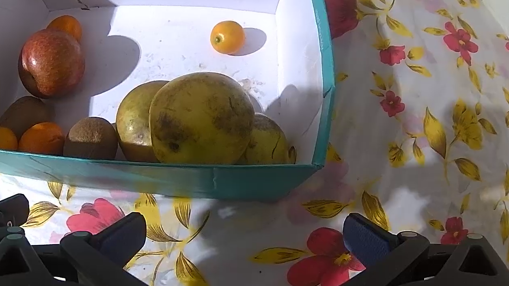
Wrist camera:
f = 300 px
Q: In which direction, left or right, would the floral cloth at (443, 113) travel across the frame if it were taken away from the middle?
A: Right.
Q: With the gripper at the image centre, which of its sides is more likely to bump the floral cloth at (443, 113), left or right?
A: Right.
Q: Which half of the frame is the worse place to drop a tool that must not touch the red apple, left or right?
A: Left.
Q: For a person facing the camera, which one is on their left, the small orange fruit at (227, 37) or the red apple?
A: The small orange fruit.
